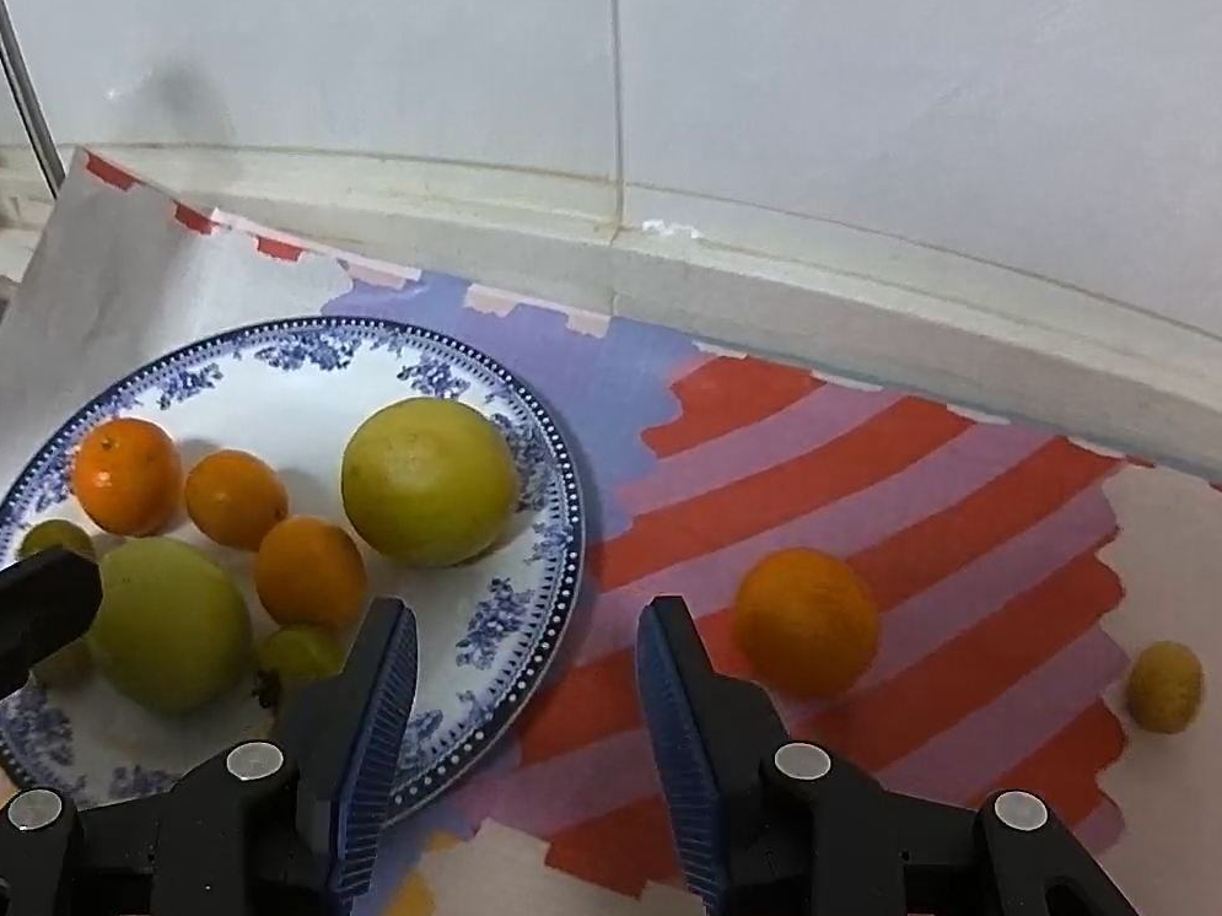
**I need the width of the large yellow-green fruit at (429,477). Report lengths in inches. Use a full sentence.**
The estimated width of the large yellow-green fruit at (429,477) is 2 inches.

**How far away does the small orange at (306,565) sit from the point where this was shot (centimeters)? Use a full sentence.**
From the viewpoint of this photo, the small orange at (306,565) is 20 centimeters away.

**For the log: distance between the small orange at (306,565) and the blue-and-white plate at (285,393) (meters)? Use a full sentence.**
The straight-line distance between the small orange at (306,565) and the blue-and-white plate at (285,393) is 0.11 meters.

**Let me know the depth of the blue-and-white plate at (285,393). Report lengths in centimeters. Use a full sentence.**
In this image, the depth of the blue-and-white plate at (285,393) is roughly 29 centimeters.

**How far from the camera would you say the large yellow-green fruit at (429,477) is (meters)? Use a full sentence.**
The large yellow-green fruit at (429,477) sits 0.20 meters from the camera.

